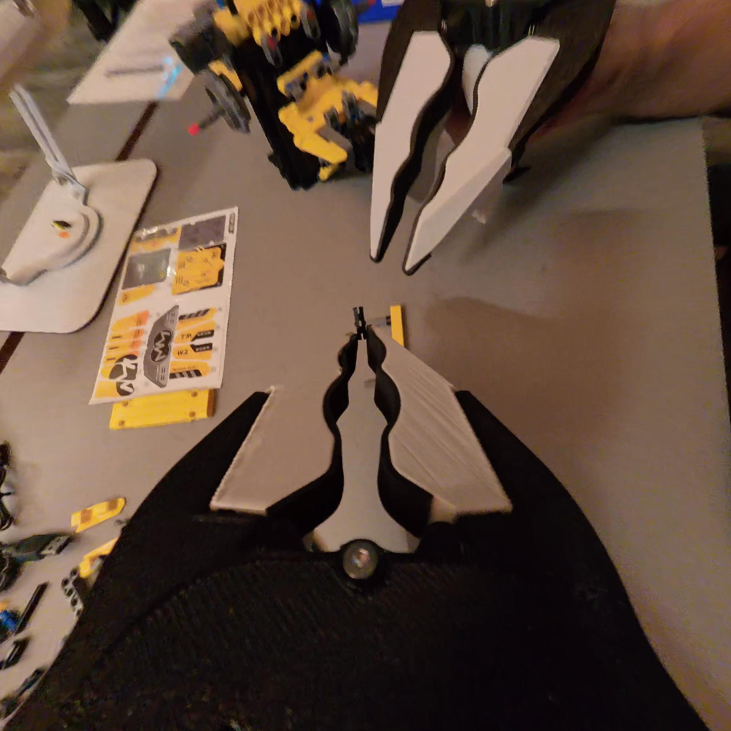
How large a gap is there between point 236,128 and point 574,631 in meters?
0.307

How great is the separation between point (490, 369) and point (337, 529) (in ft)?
0.480

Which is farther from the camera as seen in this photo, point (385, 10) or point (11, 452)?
point (385, 10)

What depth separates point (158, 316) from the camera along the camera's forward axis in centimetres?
28.8

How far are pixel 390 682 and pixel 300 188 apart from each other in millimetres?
348

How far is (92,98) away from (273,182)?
38.8 centimetres

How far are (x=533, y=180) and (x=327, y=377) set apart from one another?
262 millimetres

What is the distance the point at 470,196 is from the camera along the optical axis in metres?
0.140

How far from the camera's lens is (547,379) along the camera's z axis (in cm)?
20.0

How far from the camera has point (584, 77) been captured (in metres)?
0.125

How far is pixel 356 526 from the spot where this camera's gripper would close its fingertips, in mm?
124

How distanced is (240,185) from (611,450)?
39.2cm

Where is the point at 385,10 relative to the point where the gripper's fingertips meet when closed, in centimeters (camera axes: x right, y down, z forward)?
(2.3, -39.3, 19.9)

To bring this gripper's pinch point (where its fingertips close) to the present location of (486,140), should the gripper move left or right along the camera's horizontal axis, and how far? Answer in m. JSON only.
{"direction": "right", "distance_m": 0.052}

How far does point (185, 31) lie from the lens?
0.661 ft

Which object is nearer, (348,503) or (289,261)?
(348,503)

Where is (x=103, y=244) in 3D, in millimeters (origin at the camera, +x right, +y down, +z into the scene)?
(-283, -130, 331)

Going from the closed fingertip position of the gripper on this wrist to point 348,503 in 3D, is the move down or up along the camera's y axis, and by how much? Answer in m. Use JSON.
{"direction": "down", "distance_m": 0.105}

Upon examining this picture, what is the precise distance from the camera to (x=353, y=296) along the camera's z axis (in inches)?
9.90

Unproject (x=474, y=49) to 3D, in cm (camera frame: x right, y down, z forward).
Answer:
(5.3, -15.4, 14.9)

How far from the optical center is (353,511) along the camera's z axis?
0.651 ft

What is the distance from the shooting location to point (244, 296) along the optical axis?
0.900 feet

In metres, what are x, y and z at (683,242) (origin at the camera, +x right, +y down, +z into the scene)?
(0.218, -0.084, 0.210)

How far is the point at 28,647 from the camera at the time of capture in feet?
0.692

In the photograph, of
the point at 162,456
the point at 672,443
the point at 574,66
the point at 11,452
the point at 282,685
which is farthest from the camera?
the point at 11,452

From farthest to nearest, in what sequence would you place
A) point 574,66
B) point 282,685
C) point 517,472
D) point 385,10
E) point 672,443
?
point 385,10 → point 672,443 → point 574,66 → point 517,472 → point 282,685
